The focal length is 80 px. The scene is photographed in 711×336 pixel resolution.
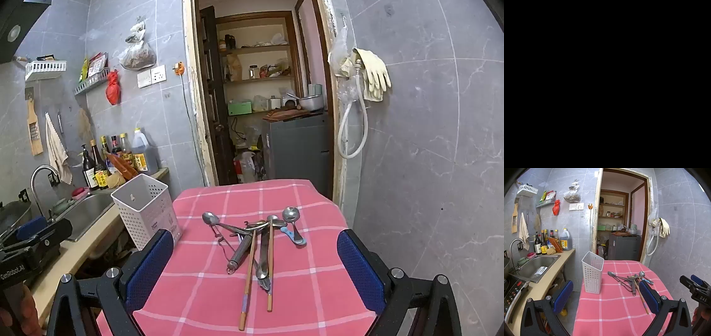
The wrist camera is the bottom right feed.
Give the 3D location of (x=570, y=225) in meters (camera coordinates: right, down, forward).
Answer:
(-0.414, -0.380, 0.803)

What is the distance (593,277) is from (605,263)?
0.305 metres

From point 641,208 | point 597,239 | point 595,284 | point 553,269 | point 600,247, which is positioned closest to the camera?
point 595,284

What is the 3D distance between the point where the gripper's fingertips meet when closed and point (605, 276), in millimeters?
363

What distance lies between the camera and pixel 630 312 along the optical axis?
24.6cm

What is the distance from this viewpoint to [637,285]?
0.409 meters

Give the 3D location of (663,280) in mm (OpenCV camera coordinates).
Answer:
(711, 279, 769)

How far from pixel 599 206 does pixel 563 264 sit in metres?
1.912

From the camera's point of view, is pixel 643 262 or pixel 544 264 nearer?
pixel 544 264

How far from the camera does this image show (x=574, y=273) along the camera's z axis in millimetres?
1054

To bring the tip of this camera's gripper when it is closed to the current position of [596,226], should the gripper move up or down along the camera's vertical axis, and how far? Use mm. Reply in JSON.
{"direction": "up", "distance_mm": 404}

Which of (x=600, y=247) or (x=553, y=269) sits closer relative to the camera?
(x=553, y=269)

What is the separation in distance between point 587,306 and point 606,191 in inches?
93.59

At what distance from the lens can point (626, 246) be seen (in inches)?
54.49

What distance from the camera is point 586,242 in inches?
35.95

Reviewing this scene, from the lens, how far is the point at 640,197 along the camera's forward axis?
1.176 metres

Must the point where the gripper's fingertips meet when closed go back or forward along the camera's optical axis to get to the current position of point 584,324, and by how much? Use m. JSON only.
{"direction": "forward", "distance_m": 0.064}

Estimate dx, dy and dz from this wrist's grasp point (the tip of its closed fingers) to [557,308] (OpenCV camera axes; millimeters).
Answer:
(-47, 14, -75)

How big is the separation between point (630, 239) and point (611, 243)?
0.425 meters

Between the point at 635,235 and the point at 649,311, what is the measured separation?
1.405 meters

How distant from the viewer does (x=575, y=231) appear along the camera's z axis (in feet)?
2.766

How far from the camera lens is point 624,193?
1.624 metres

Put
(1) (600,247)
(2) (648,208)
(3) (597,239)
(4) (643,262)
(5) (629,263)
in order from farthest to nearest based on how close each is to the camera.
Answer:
(3) (597,239) → (1) (600,247) → (4) (643,262) → (2) (648,208) → (5) (629,263)

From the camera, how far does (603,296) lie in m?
0.340

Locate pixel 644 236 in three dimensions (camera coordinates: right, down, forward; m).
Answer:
(0.546, -0.311, 1.025)

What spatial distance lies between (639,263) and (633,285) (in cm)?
29.2

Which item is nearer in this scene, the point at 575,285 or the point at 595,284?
the point at 595,284
